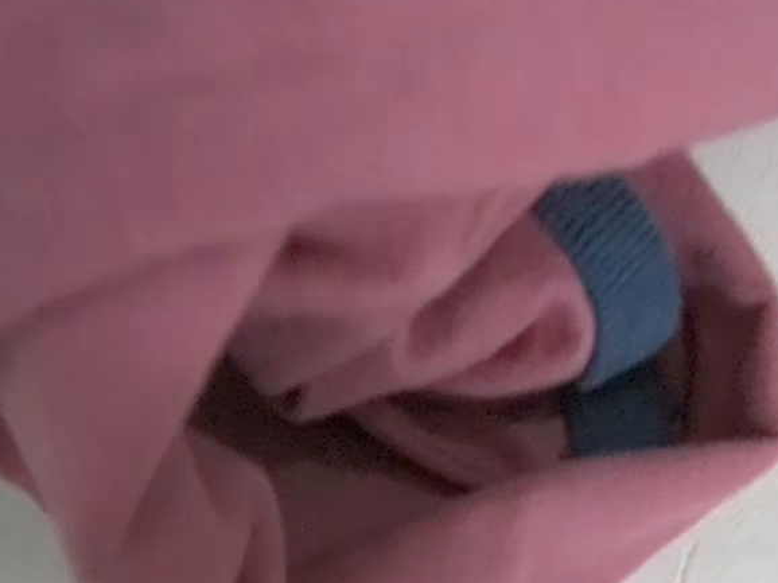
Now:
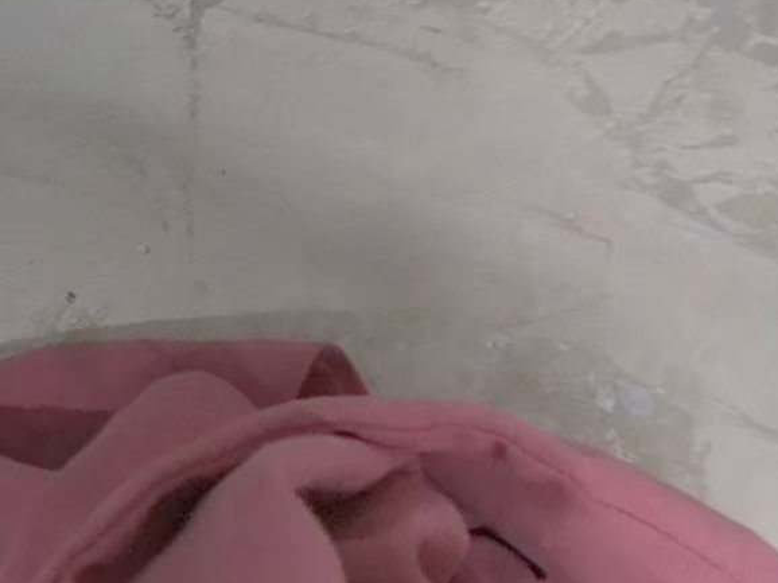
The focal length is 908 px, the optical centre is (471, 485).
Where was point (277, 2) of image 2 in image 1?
out of view
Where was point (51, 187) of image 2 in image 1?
out of view
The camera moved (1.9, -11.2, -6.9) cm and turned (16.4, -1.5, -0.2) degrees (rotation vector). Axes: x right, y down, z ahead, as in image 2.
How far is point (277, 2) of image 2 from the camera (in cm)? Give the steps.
In image 1: out of view, so can't triangulate
Estimated depth ≈ 30.2 cm
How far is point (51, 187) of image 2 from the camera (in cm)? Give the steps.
In image 1: out of view, so can't triangulate
Estimated depth ≈ 27.8 cm
